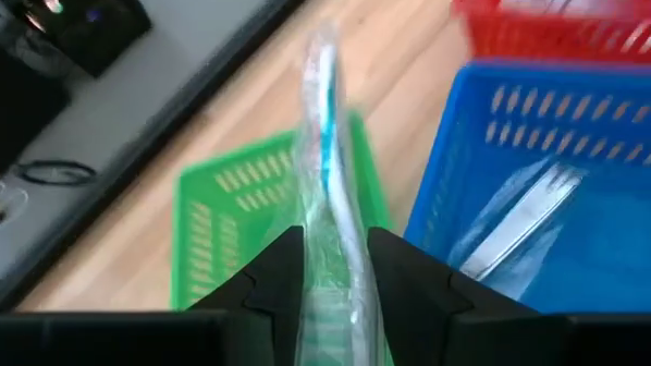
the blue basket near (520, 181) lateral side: Right
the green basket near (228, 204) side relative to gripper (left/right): Left
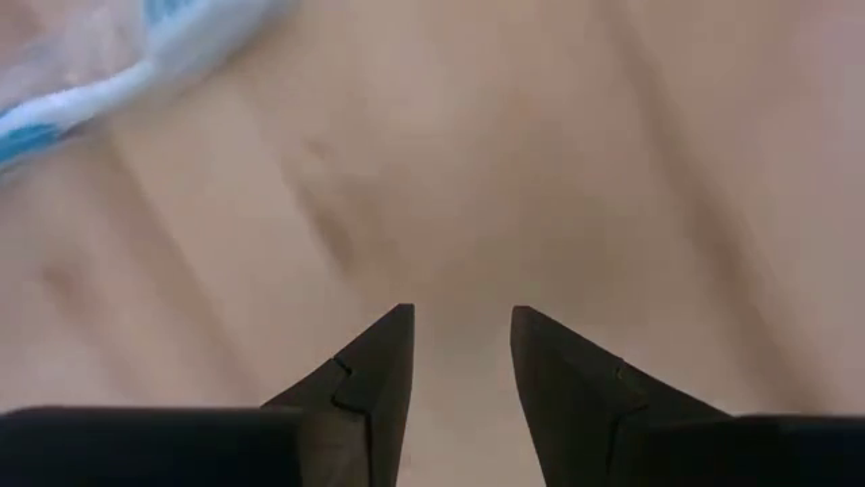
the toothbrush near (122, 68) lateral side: Left
